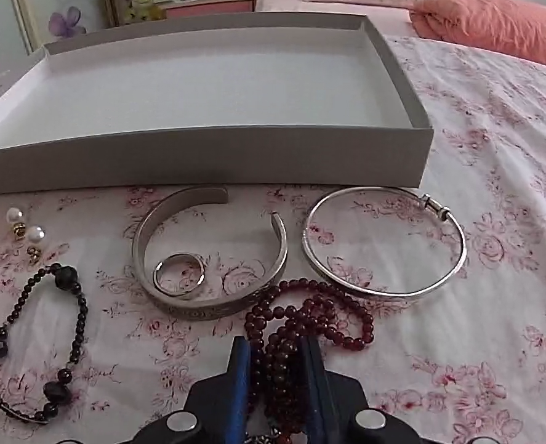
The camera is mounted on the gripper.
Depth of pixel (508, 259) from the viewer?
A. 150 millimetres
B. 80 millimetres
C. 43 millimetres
A
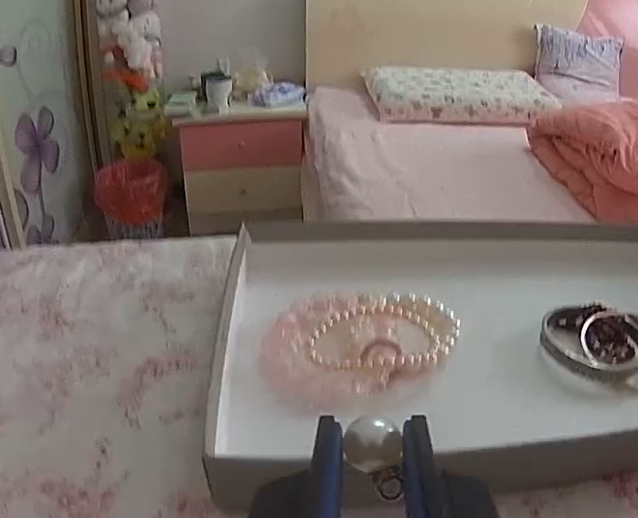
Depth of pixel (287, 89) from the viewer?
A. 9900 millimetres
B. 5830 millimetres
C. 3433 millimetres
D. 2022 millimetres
D
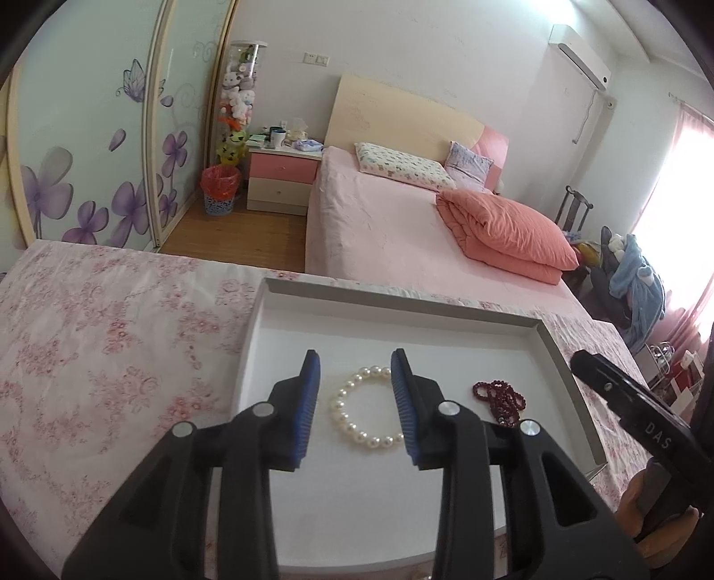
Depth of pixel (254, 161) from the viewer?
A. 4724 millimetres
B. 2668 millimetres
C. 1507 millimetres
C
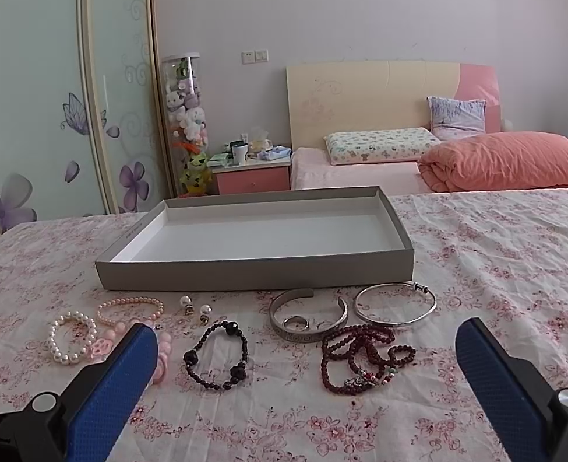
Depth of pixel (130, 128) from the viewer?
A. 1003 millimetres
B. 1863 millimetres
B
